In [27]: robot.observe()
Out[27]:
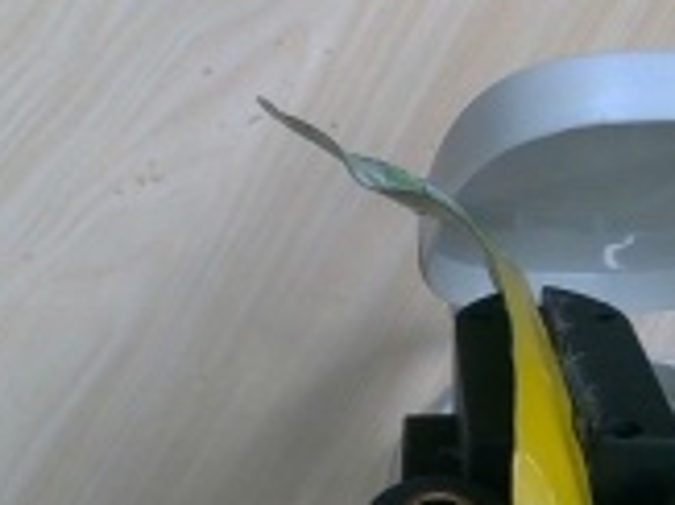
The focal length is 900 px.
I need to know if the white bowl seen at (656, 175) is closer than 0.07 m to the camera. No
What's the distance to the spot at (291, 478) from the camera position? Approx. 0.276 m
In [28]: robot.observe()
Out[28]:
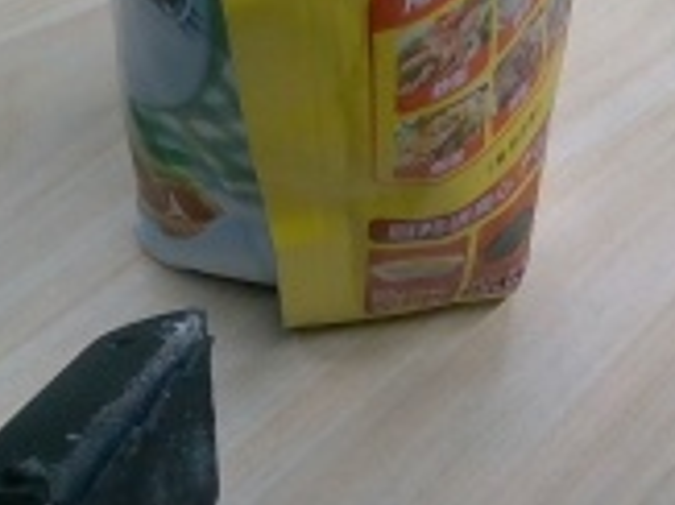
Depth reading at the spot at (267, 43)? Approx. 0.113 m
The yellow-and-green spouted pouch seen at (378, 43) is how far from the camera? Approx. 0.111 m
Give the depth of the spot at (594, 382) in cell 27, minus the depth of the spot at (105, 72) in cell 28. -0.134 m
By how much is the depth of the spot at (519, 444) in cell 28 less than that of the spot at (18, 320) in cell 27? 0.129 m
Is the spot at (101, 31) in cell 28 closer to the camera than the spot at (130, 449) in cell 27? Yes
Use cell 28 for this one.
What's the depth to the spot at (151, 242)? Approx. 0.177 m
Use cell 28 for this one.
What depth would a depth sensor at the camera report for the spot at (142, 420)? Approx. 0.081 m
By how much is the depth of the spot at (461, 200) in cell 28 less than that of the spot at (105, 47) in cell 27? 0.184 m
